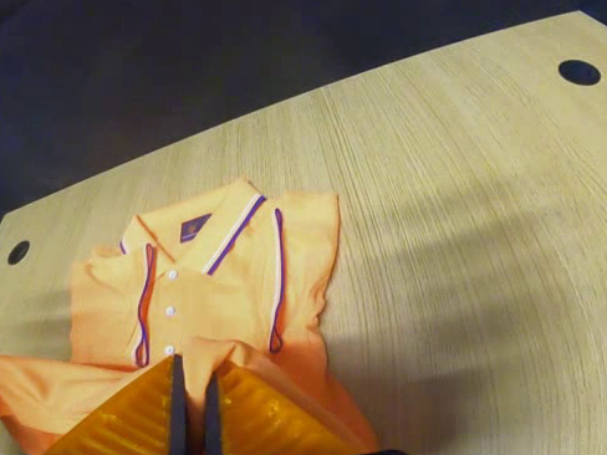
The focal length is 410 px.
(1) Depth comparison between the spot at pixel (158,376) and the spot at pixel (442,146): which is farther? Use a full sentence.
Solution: Of the spot at pixel (158,376) and the spot at pixel (442,146), the camera is farther from the spot at pixel (442,146).
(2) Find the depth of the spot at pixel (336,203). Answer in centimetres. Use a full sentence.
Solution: By my estimate, the spot at pixel (336,203) is 36.2 cm from the camera.
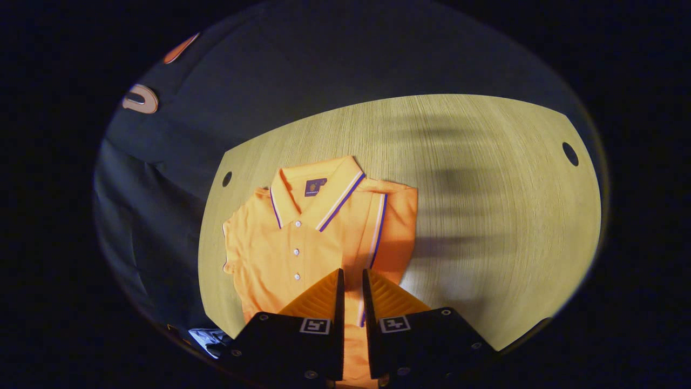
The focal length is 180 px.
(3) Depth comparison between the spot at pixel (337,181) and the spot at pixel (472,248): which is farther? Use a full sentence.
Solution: Of the spot at pixel (337,181) and the spot at pixel (472,248), the camera is farther from the spot at pixel (337,181).
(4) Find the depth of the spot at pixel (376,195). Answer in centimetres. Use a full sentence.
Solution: By my estimate, the spot at pixel (376,195) is 20.8 cm from the camera.
